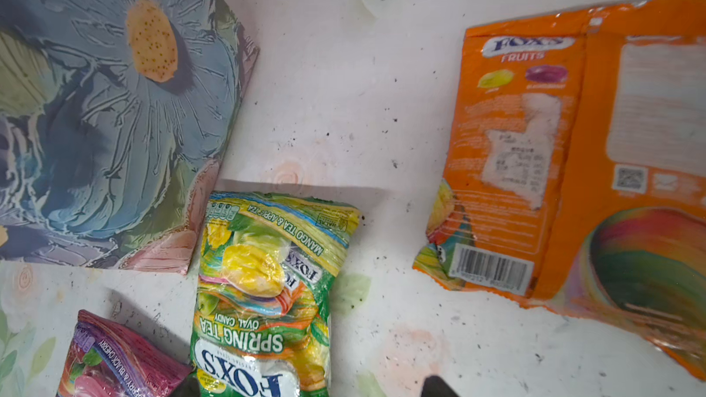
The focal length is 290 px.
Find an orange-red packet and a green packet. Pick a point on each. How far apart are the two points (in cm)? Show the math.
Orange-red packet: pixel (585, 209), depth ≈ 13.5 cm
Green packet: pixel (276, 240), depth ≈ 19.5 cm
Difference across the image ≈ 15.1 cm
Depth difference = 19.5 - 13.5 = 6.0 cm
Distance = √(difference across the image² + depth difference²) = √(15.1² + 6.0²) = 16.2 cm
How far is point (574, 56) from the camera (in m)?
0.153
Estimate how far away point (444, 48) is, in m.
0.203
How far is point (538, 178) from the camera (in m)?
0.144
